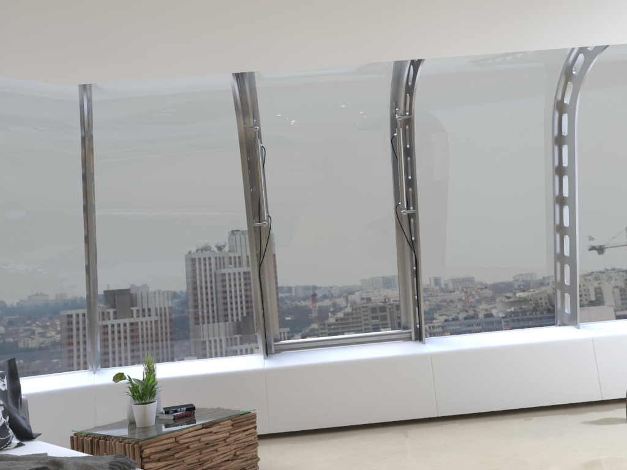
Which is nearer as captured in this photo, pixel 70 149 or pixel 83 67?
pixel 83 67

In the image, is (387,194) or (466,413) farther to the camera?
(387,194)

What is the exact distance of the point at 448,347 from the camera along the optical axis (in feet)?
16.7

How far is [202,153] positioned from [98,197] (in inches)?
42.7

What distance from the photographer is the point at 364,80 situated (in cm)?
496

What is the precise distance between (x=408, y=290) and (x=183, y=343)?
230 cm

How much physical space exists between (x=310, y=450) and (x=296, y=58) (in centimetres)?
304

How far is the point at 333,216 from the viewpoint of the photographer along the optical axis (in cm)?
536

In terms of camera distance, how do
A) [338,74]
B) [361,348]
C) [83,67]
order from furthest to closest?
[361,348] → [338,74] → [83,67]

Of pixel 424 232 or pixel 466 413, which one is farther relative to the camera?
pixel 424 232

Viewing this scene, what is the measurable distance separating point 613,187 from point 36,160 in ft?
18.3

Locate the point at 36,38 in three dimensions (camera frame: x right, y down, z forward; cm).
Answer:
(-171, -121, 334)

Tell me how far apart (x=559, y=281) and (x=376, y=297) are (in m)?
1.89

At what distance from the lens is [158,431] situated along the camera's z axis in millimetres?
3463

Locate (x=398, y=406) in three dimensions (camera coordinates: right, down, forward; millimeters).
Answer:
(780, 1563, 4959)

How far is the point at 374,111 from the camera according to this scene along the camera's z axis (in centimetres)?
518

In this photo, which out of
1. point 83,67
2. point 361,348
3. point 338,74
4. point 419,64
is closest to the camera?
point 83,67

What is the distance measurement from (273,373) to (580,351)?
9.43 ft

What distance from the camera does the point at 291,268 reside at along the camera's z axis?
5.41 meters

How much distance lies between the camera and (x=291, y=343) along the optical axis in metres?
5.34

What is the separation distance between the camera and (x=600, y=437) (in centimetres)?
396

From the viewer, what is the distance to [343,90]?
502 centimetres

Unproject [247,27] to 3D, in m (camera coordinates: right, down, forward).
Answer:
(-0.42, -1.32, 3.45)
